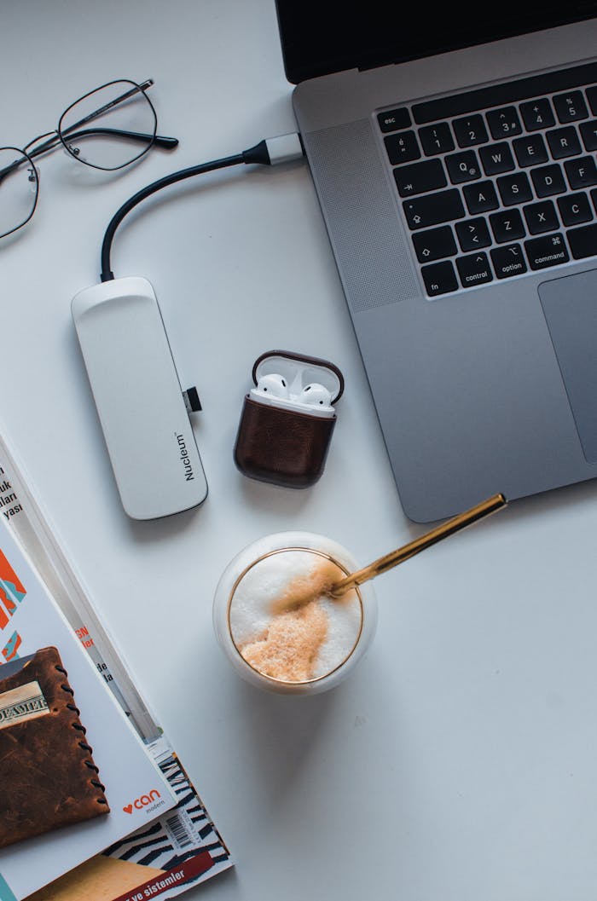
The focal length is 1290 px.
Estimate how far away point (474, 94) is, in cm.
70.3
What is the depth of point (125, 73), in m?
0.726
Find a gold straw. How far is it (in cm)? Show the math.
Location: (419, 544)
Edges: (328, 593), (503, 497)
Apparent size = sqrt((503 - 328)**2 + (593 - 497)**2) = 200 px
Actual size ~ 9.0 cm
Depth = focal length * actual size / apparent size = 1290 * 9.0 / 200 = 58.0 cm
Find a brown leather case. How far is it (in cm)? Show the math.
Location: (281, 445)
Edges: (237, 433), (326, 456)
Apparent size = sqrt((326 - 237)**2 + (456 - 433)**2) = 92 px
Actual size ~ 4.9 cm
Depth = focal length * actual size / apparent size = 1290 * 4.9 / 92 = 68.7 cm
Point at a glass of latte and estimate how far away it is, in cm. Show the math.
Location: (293, 613)
Edges: (257, 540), (327, 689)
Apparent size = sqrt((327 - 257)**2 + (689 - 540)**2) = 165 px
Actual size ~ 8.3 cm
Depth = focal length * actual size / apparent size = 1290 * 8.3 / 165 = 64.9 cm
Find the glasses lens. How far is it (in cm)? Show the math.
Location: (109, 126)
Edges: (64, 145), (153, 107)
Apparent size = sqrt((153 - 64)**2 + (145 - 107)**2) = 97 px
Actual size ~ 5.4 cm
Depth = focal length * actual size / apparent size = 1290 * 5.4 / 97 = 71.8 cm
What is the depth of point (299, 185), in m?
0.728
